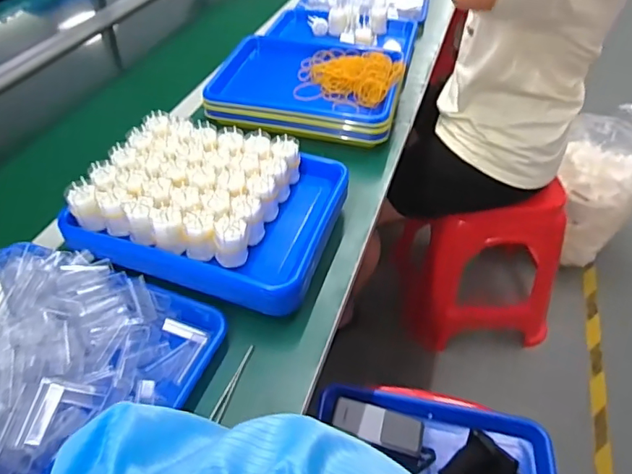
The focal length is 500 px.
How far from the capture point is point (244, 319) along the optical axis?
611 millimetres

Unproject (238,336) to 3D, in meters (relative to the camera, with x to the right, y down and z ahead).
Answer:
(-0.091, 0.111, 0.601)

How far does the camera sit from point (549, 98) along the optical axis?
1.006 metres

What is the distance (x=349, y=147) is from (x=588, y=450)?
39.30 inches

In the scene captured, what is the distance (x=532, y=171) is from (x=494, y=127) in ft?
0.422

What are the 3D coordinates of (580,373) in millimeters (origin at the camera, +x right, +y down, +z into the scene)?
(709, 356, 1439)

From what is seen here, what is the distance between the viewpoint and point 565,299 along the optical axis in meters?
1.596

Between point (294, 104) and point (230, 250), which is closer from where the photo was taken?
point (230, 250)

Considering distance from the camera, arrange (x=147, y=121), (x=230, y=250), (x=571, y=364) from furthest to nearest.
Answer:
(x=571, y=364) → (x=147, y=121) → (x=230, y=250)

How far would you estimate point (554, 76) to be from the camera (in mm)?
974

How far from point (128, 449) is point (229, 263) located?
30.1cm

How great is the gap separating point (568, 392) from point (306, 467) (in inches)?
53.86

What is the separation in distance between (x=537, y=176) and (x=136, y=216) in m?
0.866

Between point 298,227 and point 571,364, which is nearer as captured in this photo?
point 298,227

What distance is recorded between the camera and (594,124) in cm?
148.1

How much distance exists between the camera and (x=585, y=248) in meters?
1.589

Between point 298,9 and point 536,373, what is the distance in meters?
1.213

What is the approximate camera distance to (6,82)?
1.088 meters

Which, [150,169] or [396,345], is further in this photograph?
[396,345]

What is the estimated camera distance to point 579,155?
4.981ft

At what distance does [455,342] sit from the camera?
144.8 cm

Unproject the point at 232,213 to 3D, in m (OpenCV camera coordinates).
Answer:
(-0.100, -0.031, 0.593)

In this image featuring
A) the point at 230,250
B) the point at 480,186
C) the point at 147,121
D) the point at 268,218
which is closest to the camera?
the point at 230,250
